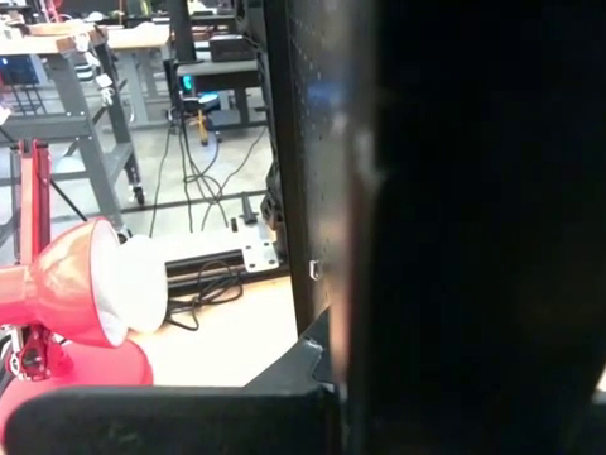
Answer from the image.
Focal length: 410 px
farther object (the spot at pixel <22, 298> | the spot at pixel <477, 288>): The spot at pixel <22, 298>
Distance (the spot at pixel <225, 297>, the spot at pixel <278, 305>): 75 millimetres
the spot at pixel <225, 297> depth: 563 millimetres
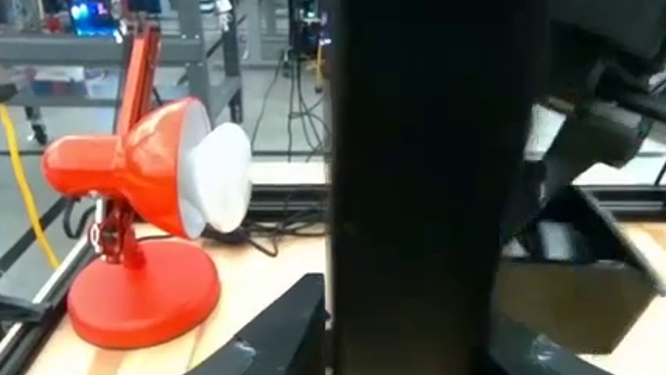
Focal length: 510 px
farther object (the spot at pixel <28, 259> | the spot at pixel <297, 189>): The spot at pixel <28, 259>
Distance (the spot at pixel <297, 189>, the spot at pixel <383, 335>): 606 millimetres
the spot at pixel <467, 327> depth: 67 millimetres
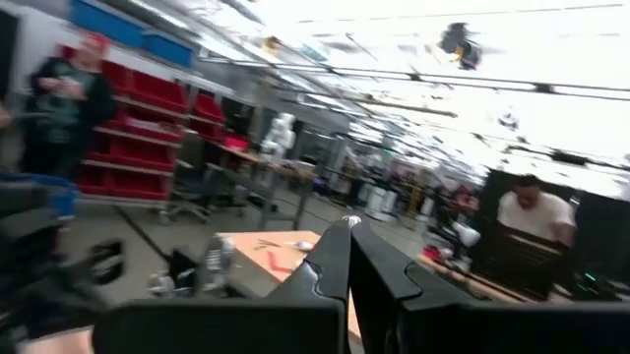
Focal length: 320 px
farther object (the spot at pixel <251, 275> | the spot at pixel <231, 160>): The spot at pixel <231, 160>
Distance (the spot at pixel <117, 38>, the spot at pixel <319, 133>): 3322 millimetres
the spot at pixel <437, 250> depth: 2475 millimetres
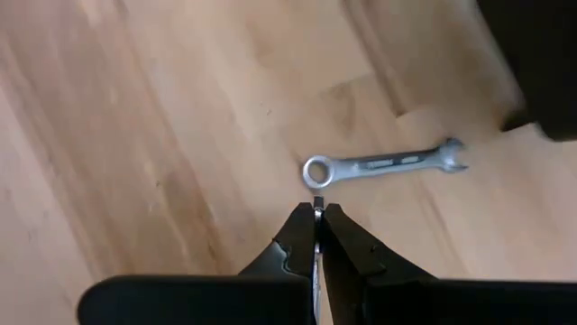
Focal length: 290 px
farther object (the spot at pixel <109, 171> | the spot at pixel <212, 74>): The spot at pixel <212, 74>
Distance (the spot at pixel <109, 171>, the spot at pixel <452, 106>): 200 millimetres
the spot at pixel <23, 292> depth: 110 millimetres
